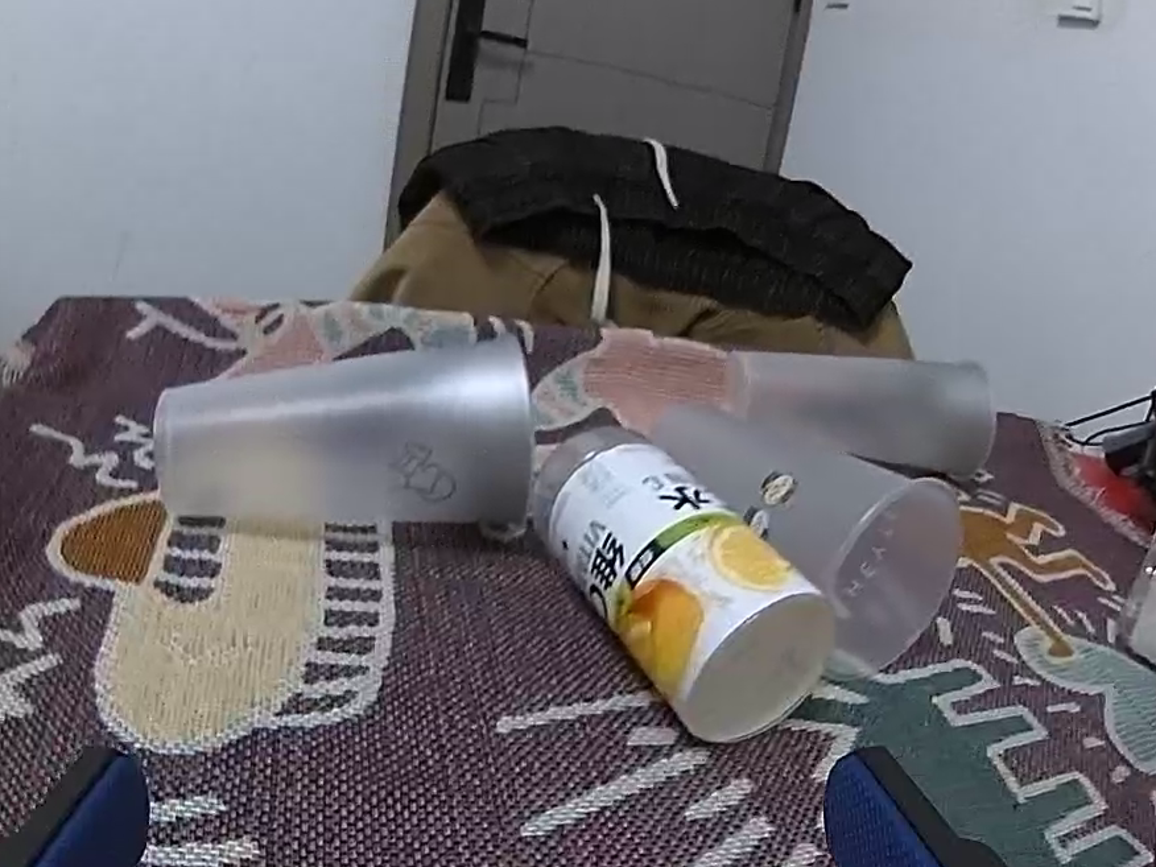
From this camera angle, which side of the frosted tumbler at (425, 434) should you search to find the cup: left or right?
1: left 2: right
2

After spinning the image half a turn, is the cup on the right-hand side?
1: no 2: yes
1

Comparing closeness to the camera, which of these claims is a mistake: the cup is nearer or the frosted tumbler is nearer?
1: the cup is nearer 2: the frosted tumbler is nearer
1

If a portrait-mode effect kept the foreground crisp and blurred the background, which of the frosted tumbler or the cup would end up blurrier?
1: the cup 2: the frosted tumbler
1

